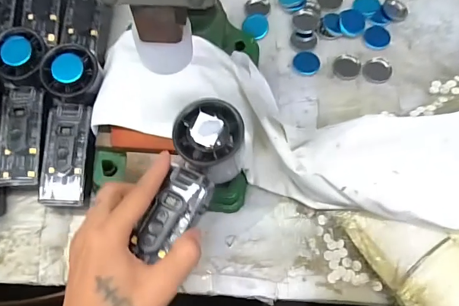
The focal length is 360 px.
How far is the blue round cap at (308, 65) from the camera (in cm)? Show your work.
Edge pixels: (291, 63), (320, 63)
Real size: about 3.3 cm
Apparent size = 320 - 291 = 29 px
Depth = focal length * real size / apparent size = 360 * 3.3 / 29 = 41.0 cm
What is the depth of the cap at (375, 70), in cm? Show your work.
Edge pixels: (361, 71), (392, 71)
Real size: about 3.5 cm
Apparent size = 392 - 361 = 31 px
Depth = focal length * real size / apparent size = 360 * 3.5 / 31 = 40.6 cm
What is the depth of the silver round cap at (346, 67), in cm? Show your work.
Edge pixels: (332, 67), (361, 67)
Real size: about 3.3 cm
Apparent size = 361 - 332 = 29 px
Depth = focal length * real size / apparent size = 360 * 3.3 / 29 = 41.0 cm
